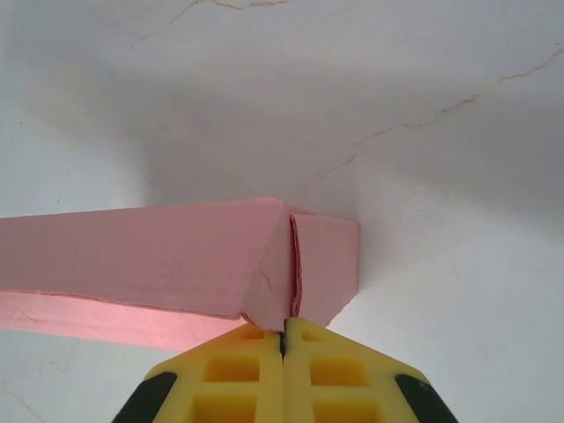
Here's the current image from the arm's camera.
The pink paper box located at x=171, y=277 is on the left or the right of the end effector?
Left.
